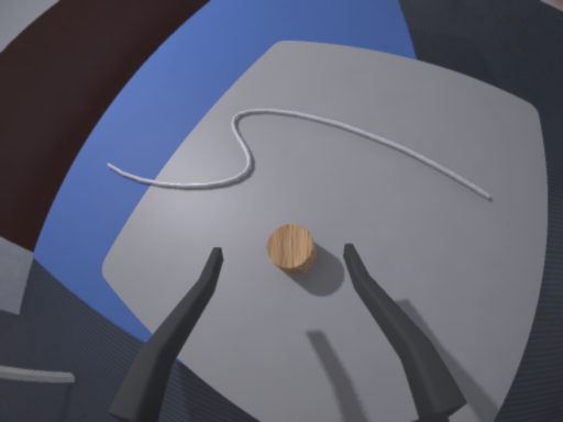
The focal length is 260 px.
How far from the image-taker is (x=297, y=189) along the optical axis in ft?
0.679

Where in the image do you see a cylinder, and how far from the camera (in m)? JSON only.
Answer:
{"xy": [291, 248], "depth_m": 0.163}

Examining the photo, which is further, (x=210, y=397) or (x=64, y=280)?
(x=210, y=397)

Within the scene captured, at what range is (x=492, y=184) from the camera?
0.540ft

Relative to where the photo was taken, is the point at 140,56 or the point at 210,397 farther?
the point at 210,397

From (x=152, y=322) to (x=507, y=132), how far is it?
1.254 feet

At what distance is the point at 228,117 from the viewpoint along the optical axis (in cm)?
27.1

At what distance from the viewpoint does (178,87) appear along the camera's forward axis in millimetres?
339

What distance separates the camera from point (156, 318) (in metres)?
0.186

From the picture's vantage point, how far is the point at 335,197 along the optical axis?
0.196 meters

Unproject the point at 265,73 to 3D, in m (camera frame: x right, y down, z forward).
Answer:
(-0.020, -0.177, 0.295)

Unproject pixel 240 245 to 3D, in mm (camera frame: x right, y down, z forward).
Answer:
(-32, 27, 197)

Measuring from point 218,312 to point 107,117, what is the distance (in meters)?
0.426

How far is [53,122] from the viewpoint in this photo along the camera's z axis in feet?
1.252

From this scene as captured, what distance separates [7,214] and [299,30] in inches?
25.92

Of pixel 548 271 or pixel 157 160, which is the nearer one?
pixel 157 160

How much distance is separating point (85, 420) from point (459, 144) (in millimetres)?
1646

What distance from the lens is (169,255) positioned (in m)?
0.209
